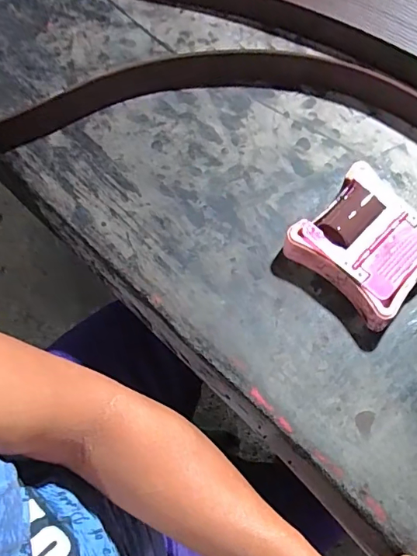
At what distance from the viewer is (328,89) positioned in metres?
0.483

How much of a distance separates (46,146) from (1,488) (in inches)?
13.54

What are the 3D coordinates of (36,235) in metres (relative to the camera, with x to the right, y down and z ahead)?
(-0.443, -0.092, 1.327)

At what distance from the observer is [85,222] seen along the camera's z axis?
460 mm

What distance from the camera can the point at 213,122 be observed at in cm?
48.8

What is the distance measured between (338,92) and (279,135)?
0.077m

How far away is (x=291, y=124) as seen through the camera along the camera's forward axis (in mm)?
479

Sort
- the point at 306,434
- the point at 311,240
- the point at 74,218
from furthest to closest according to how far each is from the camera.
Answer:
the point at 74,218
the point at 311,240
the point at 306,434

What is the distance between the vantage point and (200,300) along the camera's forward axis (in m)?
0.421

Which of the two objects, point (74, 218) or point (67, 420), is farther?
point (74, 218)

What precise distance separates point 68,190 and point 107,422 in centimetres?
24.6

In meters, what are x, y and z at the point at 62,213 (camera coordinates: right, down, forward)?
(-0.131, -0.053, 0.465)

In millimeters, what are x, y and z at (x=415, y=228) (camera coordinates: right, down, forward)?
(185, -41, 390)

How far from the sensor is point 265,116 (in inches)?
19.02

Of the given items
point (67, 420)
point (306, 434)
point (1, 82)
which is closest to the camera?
point (67, 420)

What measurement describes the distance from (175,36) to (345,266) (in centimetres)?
31.2

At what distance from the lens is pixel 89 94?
1.565 feet

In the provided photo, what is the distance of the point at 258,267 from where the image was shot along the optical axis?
1.402 feet

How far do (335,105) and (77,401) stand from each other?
0.378 meters

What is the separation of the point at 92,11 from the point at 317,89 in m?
0.245

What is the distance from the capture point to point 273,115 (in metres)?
0.484

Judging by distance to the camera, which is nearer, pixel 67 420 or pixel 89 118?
pixel 67 420

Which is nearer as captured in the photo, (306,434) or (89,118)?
(306,434)
